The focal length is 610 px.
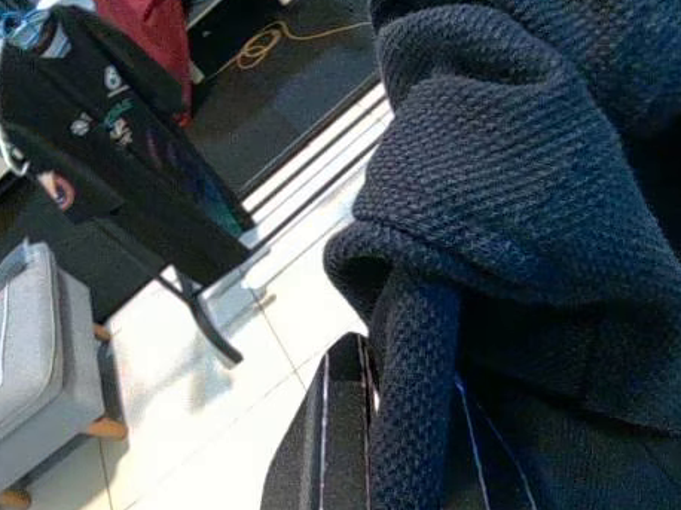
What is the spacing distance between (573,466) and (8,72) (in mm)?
1065

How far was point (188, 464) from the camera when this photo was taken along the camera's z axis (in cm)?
112.6

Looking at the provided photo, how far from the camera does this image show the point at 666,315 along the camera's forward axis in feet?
0.25

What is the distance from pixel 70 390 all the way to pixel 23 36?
63.1cm

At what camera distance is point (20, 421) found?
3.464 feet

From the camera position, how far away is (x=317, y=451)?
70 millimetres

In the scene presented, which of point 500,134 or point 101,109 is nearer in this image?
point 500,134

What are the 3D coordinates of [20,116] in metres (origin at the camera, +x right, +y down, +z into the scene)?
(-0.503, -0.217, 0.933)

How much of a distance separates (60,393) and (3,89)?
531 millimetres

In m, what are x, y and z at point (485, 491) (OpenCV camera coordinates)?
(0.016, 0.026, 0.066)

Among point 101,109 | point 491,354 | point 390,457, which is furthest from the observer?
point 101,109

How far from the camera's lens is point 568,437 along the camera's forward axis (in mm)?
92

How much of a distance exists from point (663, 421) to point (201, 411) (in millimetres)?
1182

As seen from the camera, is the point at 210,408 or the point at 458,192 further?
the point at 210,408

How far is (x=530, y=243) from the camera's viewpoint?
0.07m

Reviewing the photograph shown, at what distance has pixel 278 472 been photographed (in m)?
0.08

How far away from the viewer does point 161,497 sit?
1112mm

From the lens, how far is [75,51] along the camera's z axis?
3.400ft

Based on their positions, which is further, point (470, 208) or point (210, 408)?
point (210, 408)

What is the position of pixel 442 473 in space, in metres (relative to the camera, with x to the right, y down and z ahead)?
(0.011, 0.024, 0.066)

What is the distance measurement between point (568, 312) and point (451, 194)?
2.7cm

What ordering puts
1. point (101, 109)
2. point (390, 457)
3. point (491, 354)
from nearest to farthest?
point (390, 457)
point (491, 354)
point (101, 109)

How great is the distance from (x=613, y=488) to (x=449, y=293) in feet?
0.16
